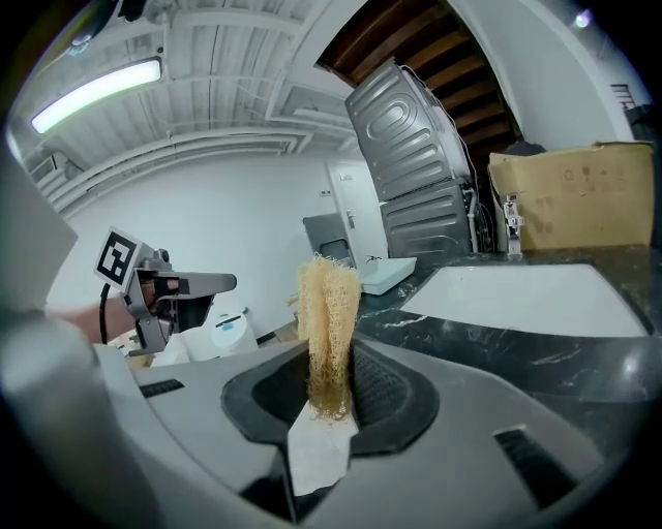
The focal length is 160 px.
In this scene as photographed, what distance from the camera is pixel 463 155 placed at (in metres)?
0.58

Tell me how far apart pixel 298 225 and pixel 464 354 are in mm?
2303

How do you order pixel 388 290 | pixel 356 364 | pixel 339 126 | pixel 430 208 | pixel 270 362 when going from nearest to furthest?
pixel 270 362
pixel 356 364
pixel 388 290
pixel 430 208
pixel 339 126

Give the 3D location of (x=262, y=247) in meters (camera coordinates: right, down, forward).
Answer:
(-0.940, -0.196, 1.947)

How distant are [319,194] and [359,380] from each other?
2675 mm

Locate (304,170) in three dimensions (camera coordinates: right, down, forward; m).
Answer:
(-0.476, -1.506, 2.335)

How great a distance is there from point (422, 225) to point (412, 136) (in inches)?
19.60

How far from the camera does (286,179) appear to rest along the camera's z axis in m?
2.16

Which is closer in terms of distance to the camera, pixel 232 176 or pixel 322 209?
pixel 232 176

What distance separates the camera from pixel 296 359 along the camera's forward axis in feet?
0.26

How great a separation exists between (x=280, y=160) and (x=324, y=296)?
8.855ft

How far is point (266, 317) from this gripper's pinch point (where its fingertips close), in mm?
2119

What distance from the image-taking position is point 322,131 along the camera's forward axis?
209.0 cm

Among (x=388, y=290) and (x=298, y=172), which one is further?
(x=298, y=172)

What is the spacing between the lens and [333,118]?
1729 mm

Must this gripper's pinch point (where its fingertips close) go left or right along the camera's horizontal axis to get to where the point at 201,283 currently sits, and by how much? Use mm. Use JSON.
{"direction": "left", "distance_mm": 149}

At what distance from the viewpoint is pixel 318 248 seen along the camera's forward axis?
7.130ft

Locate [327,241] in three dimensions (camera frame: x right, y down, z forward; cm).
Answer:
(-9.1, -30.9, 226.9)

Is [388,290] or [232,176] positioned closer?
[388,290]

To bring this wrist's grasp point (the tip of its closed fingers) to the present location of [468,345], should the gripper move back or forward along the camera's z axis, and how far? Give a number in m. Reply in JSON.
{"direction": "forward", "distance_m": 0.033}

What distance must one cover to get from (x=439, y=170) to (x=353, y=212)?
2265 millimetres

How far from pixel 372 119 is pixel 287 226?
66.86 inches

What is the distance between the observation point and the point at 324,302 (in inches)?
4.03

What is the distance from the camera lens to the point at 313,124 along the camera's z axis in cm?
171.8

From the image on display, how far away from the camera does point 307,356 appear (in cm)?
9.2

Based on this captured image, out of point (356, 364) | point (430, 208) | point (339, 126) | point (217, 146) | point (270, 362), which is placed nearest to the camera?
point (270, 362)

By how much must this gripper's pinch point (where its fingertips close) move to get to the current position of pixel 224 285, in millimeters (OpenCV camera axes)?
(-133, -23, 71)
